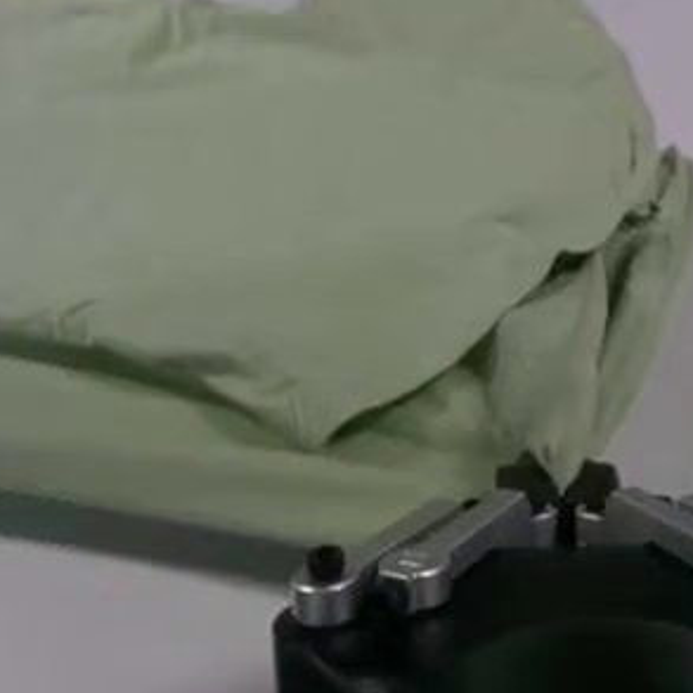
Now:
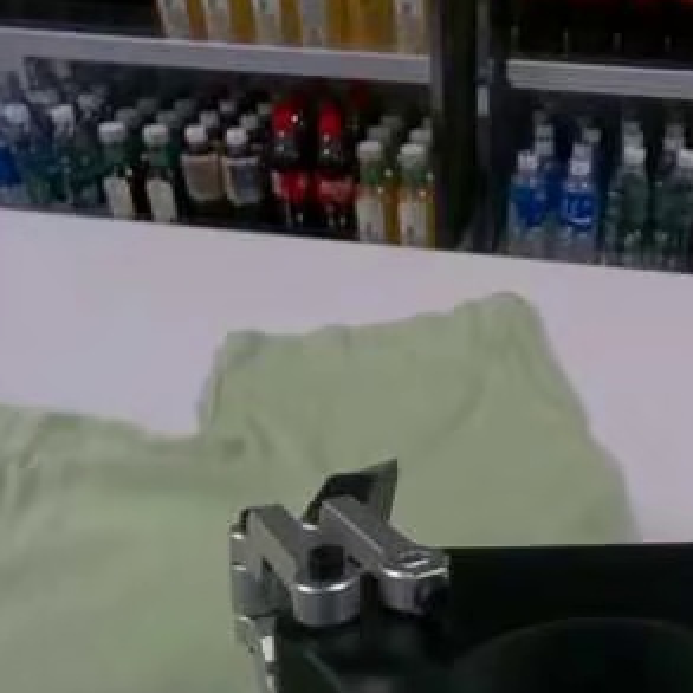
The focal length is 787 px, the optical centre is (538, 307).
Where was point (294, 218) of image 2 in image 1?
out of view
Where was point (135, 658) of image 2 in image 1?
[291, 124]
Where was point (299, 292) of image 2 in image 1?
out of view
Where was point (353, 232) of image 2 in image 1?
out of view
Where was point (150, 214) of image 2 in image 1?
out of view
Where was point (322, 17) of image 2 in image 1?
out of view
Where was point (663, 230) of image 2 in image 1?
out of view
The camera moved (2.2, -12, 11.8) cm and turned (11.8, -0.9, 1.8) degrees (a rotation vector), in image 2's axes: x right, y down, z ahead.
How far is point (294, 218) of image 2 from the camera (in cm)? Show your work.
Match in image 1: out of view, so can't triangulate
Estimated depth: about 131.0 cm
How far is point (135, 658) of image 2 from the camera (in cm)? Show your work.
Match in image 1: (291, 124)
Lens distortion: small
With the camera's turn undone = (291, 124) rotated by (-11.8, 0.9, -1.8) degrees = (308, 297)
Parallax in y = 297 - 658 = -361 px
Pixels from centre = 297 - 307 = -10 px
Depth = (focal length * move down - pixels from centre * move ahead) / parallax = (787 * (-12) - (-10) * 11.8) / (-361) = (-9444 - (-118)) / (-361) = -9326 / (-361) = 25.8 cm
